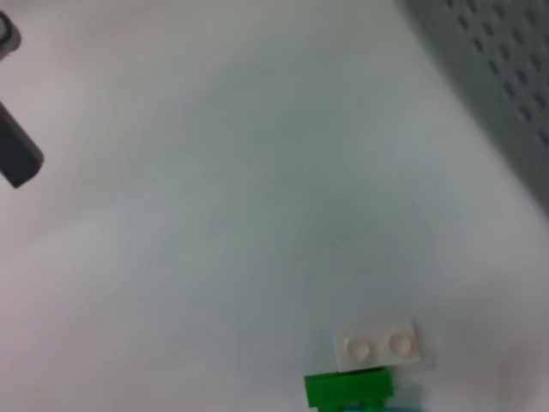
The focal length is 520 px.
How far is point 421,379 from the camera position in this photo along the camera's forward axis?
20.4 centimetres

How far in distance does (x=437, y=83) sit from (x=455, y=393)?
0.129 meters

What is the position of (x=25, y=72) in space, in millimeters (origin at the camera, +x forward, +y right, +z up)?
(237, -115, 62)

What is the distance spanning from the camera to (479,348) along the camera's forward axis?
0.207m

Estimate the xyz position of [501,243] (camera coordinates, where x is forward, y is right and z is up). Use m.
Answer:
(0.216, 0.091, -0.014)

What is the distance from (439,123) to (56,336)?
0.183 meters

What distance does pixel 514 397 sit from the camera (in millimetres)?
202

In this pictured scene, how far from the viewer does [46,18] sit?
0.797 ft

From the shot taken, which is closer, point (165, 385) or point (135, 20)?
point (165, 385)

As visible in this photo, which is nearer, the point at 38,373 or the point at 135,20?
the point at 38,373

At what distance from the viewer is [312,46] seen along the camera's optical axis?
23.8 centimetres

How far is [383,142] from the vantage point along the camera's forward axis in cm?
22.7

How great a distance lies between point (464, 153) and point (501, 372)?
0.297 ft

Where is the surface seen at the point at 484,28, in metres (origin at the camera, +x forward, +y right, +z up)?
(0.180, 0.070, 0.062)

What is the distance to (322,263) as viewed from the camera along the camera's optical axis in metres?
0.215

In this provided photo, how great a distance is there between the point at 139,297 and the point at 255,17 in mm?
136

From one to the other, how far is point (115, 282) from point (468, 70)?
16.3cm

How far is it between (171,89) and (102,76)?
1.25 inches

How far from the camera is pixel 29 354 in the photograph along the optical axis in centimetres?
20.9

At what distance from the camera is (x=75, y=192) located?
0.735ft
